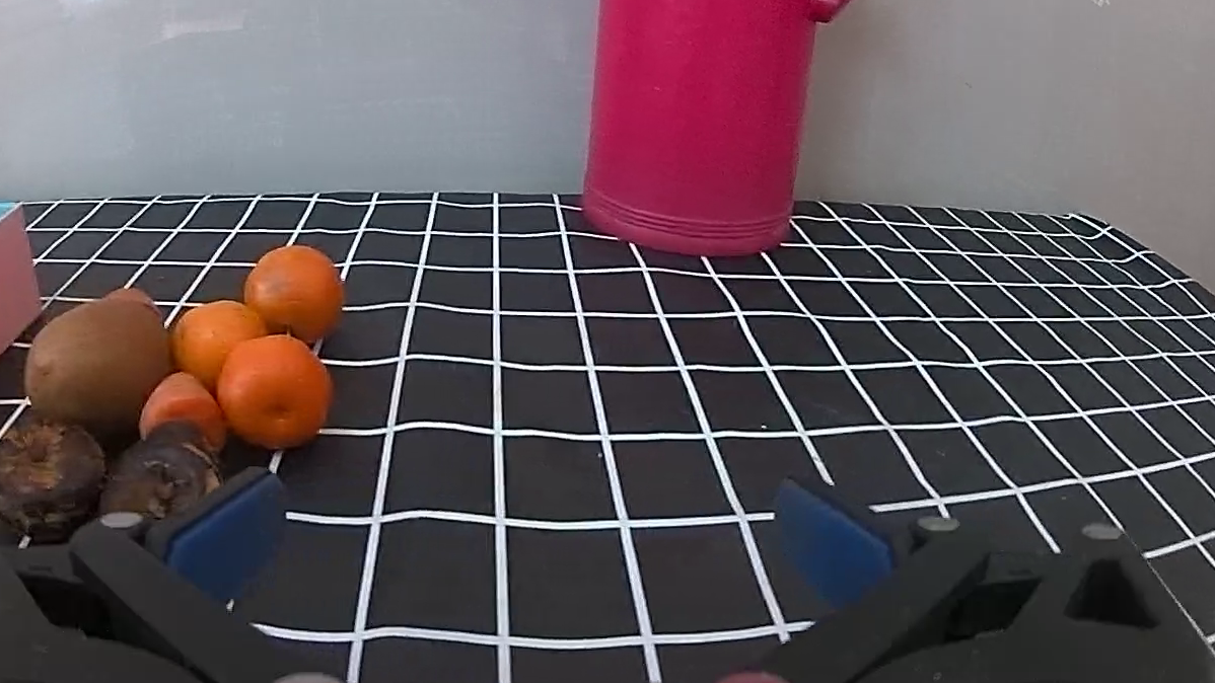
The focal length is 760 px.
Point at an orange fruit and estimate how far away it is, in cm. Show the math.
Location: (272, 385)
Endpoints: (260, 446), (288, 335)
Span in pixels = √((288 − 260)² + (446 − 335)²) = 114 px
Physical span ≈ 3.8 cm
Depth = focal length × physical span / span in pixels = 760 × 3.8 / 114 = 25.3 cm
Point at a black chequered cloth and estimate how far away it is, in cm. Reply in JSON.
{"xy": [537, 489], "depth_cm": 24.0}
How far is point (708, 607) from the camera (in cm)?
19.6
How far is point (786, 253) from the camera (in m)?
0.426
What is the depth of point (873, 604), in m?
0.067
